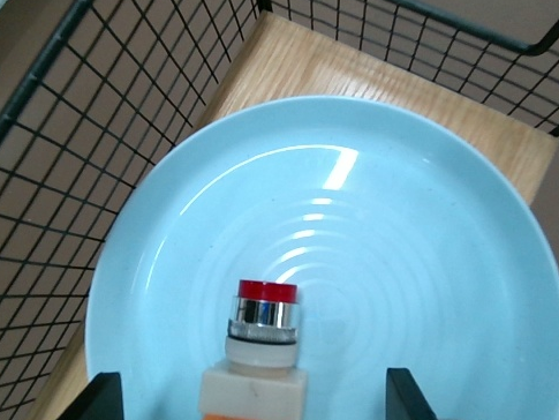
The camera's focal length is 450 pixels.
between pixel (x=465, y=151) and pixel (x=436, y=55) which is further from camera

pixel (x=436, y=55)

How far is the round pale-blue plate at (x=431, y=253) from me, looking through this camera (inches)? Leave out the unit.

7.1

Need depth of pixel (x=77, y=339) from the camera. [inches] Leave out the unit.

7.8

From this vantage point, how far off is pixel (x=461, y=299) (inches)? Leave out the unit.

6.9

